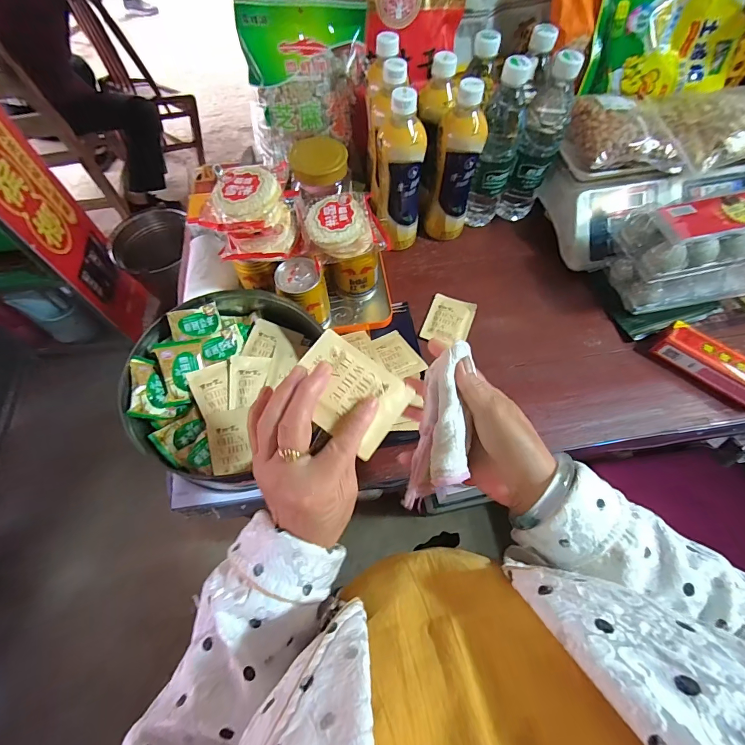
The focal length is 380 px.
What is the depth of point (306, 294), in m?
0.466
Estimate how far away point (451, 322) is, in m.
0.530
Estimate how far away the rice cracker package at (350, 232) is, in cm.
46.7
